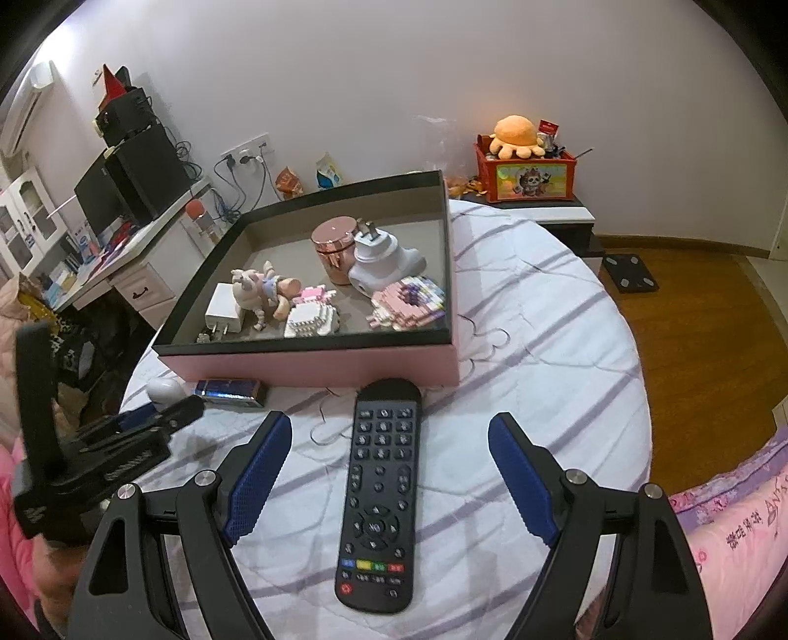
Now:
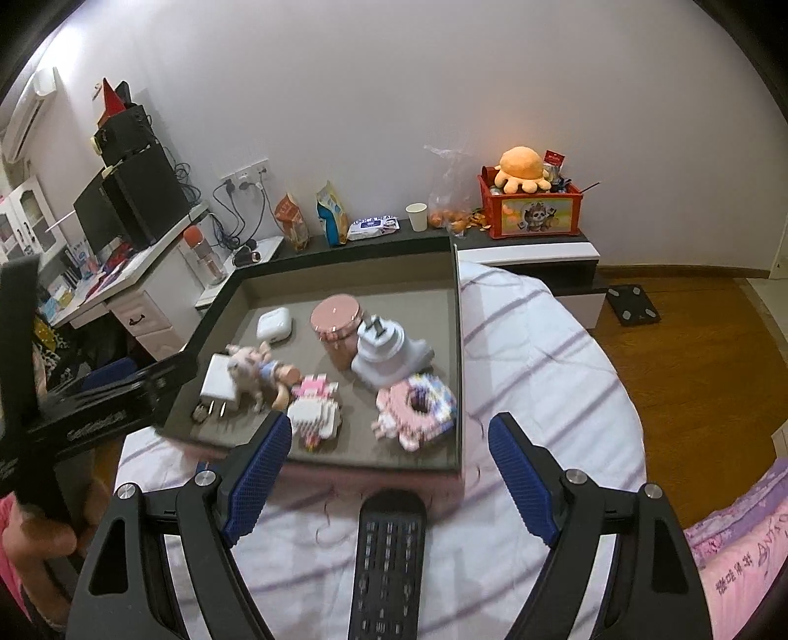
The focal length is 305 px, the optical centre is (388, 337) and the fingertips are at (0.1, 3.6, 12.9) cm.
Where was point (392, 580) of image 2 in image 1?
[387, 470]
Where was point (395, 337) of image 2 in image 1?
[389, 241]
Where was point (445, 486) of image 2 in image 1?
[439, 371]
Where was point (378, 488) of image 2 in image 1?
[373, 378]
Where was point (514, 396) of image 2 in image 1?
[504, 297]
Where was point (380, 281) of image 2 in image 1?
[375, 216]
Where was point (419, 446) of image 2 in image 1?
[413, 330]
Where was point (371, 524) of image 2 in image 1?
[366, 412]
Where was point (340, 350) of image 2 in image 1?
[338, 268]
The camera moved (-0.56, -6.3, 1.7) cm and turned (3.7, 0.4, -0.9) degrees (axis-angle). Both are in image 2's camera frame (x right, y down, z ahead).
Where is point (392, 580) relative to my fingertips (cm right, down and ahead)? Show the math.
In image 1: (387, 470)
Lens distortion: too large to triangulate
Depth by eye ≈ 14.6 cm
Right of the camera ≈ 0.3 cm
Down from the camera ≈ 15.2 cm
From the fingertips = (right, down, depth) − fingertips = (0.3, 15.2, 14.6) − (0.1, 3.6, 12.9) = (0.2, 11.6, 1.7) cm
Would closing now pinch that exact spot? no
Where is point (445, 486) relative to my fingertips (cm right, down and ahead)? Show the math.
In image 1: (439, 371)
Lens distortion: too large to triangulate
Depth by eye ≈ 17.0 cm
Right of the camera ≈ 3.5 cm
Down from the camera ≈ 9.2 cm
From the fingertips = (right, down, depth) − fingertips = (3.5, 9.2, 17.0) − (0.1, 3.6, 12.9) = (3.4, 5.6, 4.1) cm
Would closing now pinch that exact spot? no
